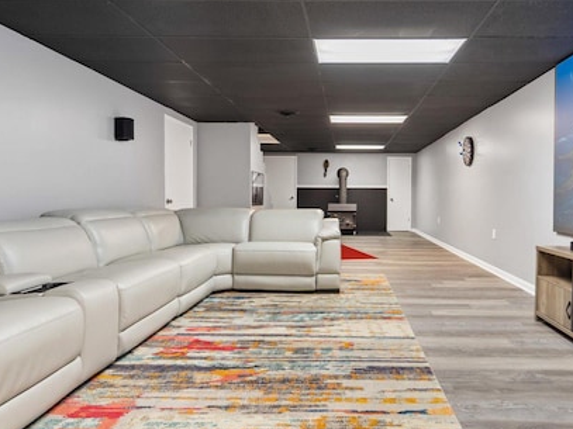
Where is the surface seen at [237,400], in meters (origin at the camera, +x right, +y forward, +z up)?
(-0.23, 2.16, -0.93)

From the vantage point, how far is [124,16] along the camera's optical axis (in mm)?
3086

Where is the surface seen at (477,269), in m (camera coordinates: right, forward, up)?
(2.70, 5.56, -0.78)

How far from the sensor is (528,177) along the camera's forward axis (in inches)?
162

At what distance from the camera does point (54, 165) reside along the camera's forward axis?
13.1ft

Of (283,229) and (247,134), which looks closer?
(283,229)

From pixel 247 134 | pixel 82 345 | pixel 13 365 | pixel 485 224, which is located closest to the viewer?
pixel 13 365

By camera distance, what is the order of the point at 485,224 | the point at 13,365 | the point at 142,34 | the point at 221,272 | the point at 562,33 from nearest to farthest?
the point at 13,365 → the point at 562,33 → the point at 142,34 → the point at 221,272 → the point at 485,224

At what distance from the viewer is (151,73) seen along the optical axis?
4.56 m

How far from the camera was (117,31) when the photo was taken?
3.39 metres

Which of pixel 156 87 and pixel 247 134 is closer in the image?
pixel 156 87

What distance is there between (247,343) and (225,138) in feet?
17.0

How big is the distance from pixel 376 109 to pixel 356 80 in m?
1.47

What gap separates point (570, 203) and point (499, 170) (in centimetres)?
193

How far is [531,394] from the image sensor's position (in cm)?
203

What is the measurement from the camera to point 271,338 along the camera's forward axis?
3.04 meters

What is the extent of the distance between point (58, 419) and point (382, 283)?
3.47 meters

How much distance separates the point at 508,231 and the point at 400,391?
3.39 meters

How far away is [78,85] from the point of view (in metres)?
4.30

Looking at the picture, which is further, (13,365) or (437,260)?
(437,260)

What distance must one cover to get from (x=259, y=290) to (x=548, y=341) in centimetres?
275

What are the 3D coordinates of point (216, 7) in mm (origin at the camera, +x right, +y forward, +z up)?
(-449, 2826, 1372)

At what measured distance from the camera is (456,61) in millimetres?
3559
